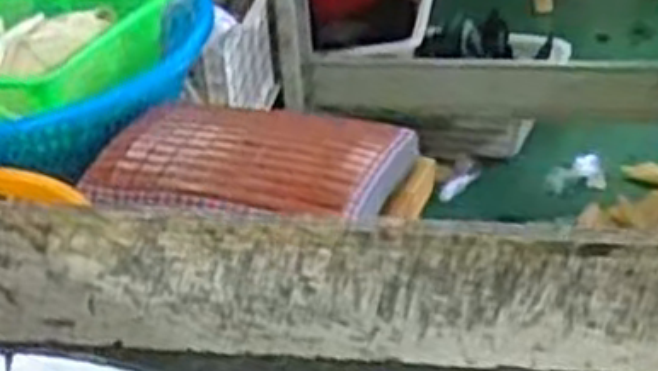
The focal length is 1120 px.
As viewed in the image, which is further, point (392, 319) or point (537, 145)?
point (537, 145)

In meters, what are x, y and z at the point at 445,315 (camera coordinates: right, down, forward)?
(0.065, 0.073, 0.627)

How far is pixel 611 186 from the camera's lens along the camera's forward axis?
6.572ft

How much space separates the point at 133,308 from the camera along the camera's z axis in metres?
0.663

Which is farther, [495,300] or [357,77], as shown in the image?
[357,77]

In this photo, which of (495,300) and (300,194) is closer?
(495,300)

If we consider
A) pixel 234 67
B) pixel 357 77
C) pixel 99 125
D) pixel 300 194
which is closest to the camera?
pixel 300 194

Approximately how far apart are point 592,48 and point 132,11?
1.363 m

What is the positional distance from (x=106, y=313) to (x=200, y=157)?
545mm

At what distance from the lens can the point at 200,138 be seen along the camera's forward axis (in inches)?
48.25

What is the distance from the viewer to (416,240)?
60.5 cm

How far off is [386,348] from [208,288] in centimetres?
10.8

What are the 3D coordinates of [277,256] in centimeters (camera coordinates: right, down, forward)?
(-2.9, 4.0, 62.4)

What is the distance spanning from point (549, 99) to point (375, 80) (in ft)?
1.025

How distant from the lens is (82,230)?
2.099ft

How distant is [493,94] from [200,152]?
3.069 ft

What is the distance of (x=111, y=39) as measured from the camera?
1354 mm

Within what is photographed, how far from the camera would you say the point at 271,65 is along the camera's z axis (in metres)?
1.906

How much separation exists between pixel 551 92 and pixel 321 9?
17.85 inches

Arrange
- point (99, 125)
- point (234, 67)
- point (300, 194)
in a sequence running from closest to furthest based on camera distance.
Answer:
point (300, 194) → point (99, 125) → point (234, 67)

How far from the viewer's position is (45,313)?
67.6 centimetres

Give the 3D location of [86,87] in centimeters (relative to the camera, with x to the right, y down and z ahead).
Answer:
(-28.9, -11.7, 132.4)

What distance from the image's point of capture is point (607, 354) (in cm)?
62.2
